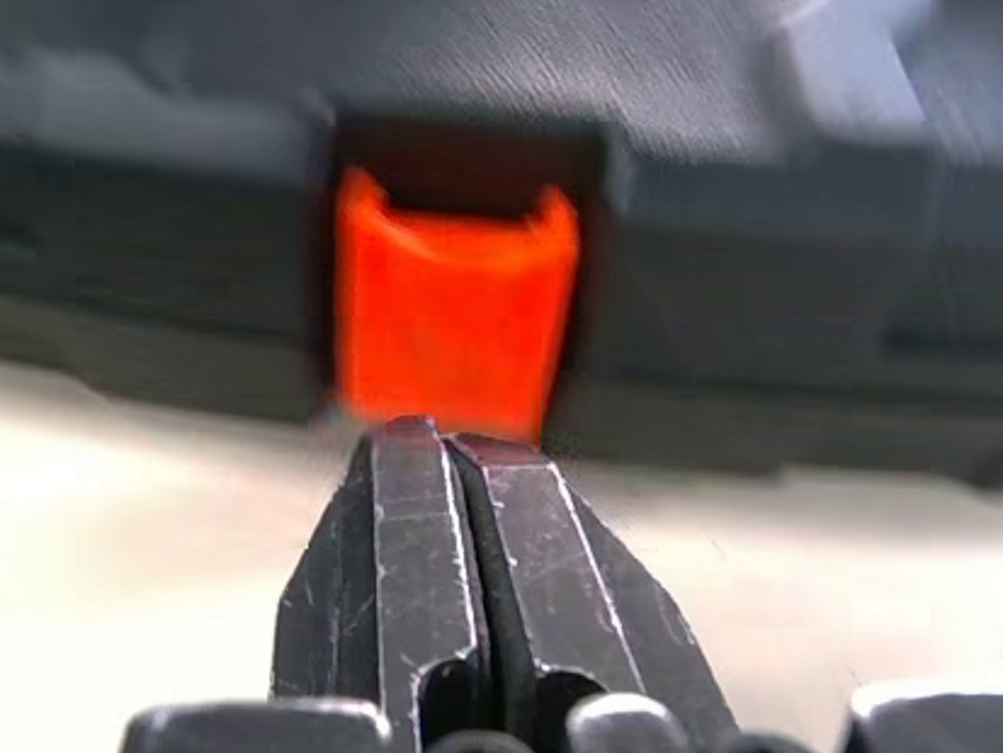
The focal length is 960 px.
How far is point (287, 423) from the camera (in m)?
0.158
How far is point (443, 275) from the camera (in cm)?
11.4
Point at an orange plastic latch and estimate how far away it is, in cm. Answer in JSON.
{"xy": [452, 304], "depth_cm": 11.7}
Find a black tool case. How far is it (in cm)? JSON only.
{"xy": [42, 103], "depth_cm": 11.6}
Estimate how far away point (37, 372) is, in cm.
16.5
